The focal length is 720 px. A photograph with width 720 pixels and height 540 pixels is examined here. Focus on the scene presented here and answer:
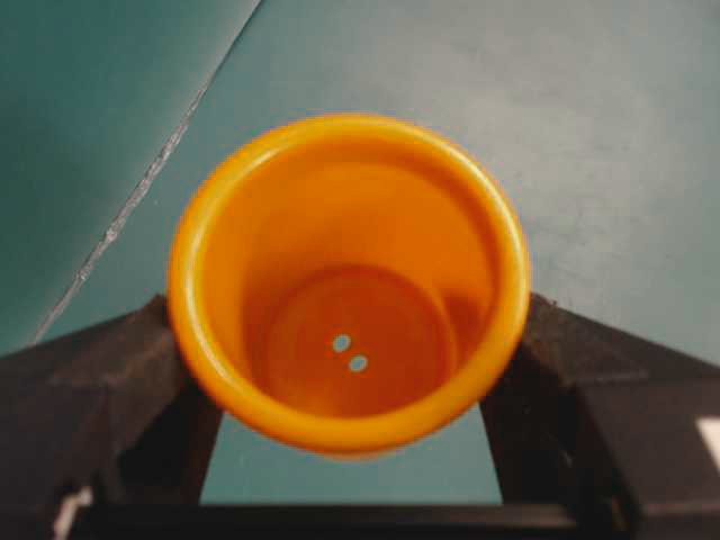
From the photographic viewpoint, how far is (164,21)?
1.411ft

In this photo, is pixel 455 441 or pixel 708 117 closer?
pixel 455 441

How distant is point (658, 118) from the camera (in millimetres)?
424

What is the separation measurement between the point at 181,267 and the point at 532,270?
30.0cm

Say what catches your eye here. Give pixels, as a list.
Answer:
- orange cup (350, 282)

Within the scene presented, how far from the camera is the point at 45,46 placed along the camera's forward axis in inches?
16.53

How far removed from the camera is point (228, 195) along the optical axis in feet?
0.40

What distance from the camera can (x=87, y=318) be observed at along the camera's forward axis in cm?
36.2

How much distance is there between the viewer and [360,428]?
4.06 inches

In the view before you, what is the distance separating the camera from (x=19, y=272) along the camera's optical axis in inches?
14.47

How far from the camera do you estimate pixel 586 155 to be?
41.2cm

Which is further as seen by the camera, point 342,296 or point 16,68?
point 16,68

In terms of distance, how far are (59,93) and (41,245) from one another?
9.4 cm

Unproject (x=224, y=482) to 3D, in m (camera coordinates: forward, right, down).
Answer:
(0.338, -0.058, 0.102)

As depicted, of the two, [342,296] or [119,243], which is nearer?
[342,296]

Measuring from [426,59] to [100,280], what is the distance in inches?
8.99

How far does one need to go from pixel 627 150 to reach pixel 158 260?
0.894 feet

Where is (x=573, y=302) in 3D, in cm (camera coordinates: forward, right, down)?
(37.9, 12.0, 1.9)
